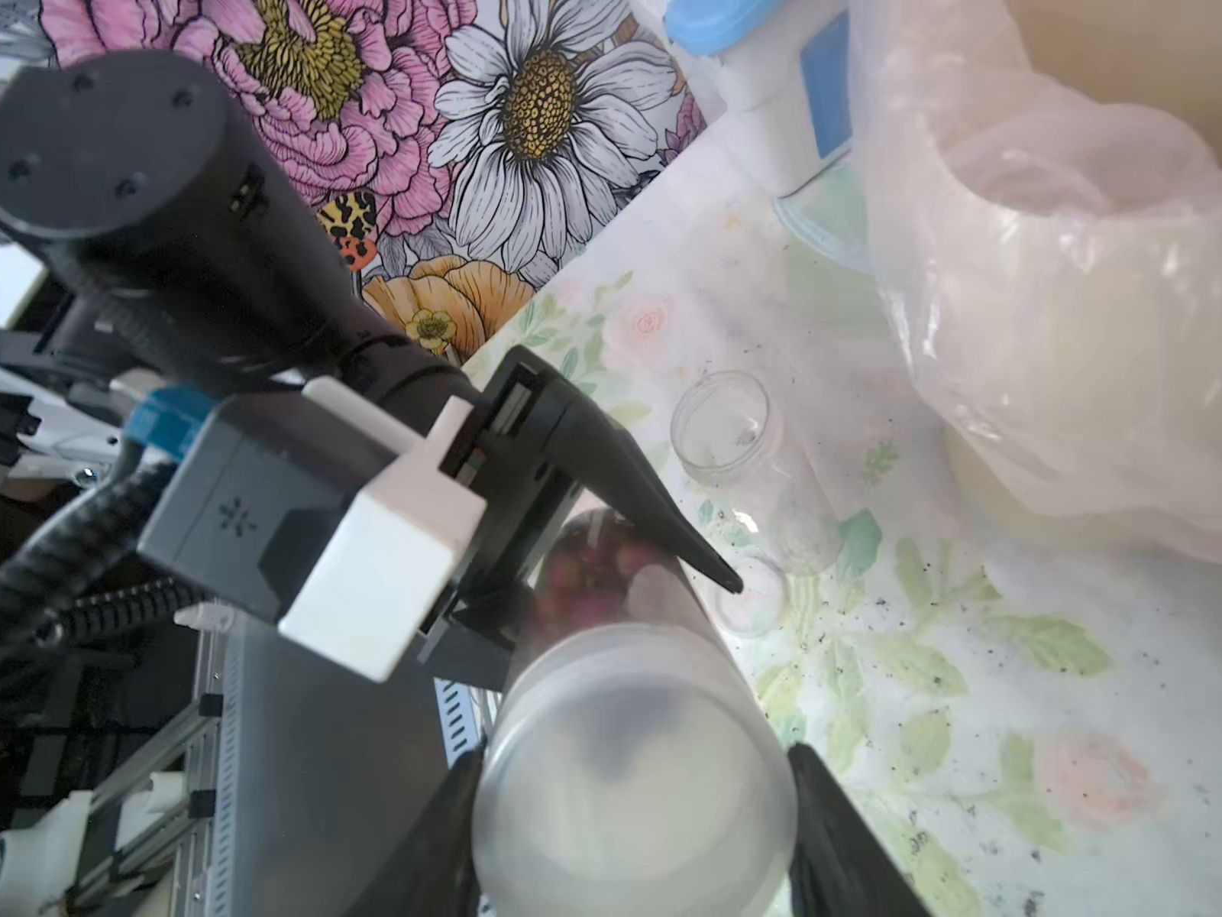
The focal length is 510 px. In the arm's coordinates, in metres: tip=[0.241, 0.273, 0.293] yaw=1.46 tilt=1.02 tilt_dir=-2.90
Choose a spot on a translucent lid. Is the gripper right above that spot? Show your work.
Translucent lid: at (635, 800)
Where the gripper would land: (633, 772)
Offset right in the image ≈ 0.009 m
Offset up in the image ≈ -0.003 m
Image right, in the arm's axes = (cos(yaw), sin(yaw)) = (cos(1.46), sin(1.46)) = (0.111, 0.994)
Image up, in the arm's axes = (-sin(yaw), cos(yaw)) = (-0.994, 0.111)
Move = offset right * image right + offset up * image up = 0.009 * (0.111, 0.994) + (-0.003) * (-0.994, 0.111) = (0.004, 0.009) m
Goal = tip + move = (0.241, 0.273) + (0.004, 0.009) = (0.245, 0.282) m
Distance to move = sqrt(0.004^2 + 0.009^2) = 0.010 m
Lined up (within 0.02 m)? 0.010 < 0.02, so yes
